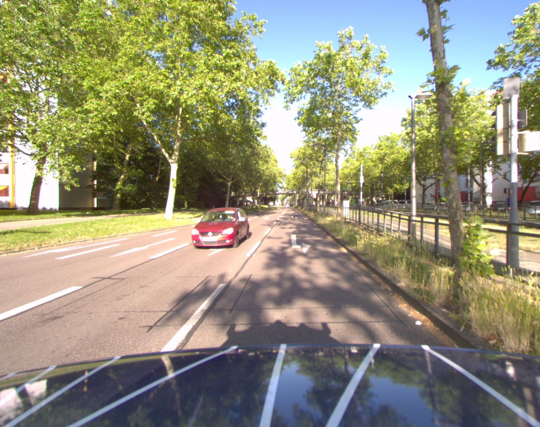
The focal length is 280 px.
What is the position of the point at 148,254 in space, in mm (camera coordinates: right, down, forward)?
(-4391, 1471, 10260)

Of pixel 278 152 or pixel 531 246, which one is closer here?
pixel 531 246

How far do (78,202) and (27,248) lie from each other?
34035 millimetres

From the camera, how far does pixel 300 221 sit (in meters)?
24.0

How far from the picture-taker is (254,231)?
1703 centimetres

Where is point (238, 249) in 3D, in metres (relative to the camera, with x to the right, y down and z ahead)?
(-1.19, 1.34, 10.40)

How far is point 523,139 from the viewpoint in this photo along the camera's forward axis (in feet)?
16.9

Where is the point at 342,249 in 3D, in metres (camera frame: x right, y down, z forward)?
(2.40, 1.19, 9.01)

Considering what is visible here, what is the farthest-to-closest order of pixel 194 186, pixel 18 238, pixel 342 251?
pixel 194 186 → pixel 18 238 → pixel 342 251

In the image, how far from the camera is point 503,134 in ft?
17.8

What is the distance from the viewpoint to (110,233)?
15.3 metres

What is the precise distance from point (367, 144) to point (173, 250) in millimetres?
49680

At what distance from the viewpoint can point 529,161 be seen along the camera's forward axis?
515cm

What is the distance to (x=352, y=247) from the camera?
897 cm

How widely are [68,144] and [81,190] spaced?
93.6ft

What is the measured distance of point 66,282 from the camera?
22.4ft

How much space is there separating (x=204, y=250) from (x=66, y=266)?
4.11 meters

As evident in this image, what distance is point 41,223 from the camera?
17638 millimetres

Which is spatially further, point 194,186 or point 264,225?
point 194,186

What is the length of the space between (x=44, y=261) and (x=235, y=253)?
6158mm

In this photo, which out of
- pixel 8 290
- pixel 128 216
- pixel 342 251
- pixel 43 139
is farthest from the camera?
pixel 128 216

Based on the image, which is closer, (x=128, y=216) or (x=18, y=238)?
(x=18, y=238)

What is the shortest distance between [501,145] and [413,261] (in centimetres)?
308
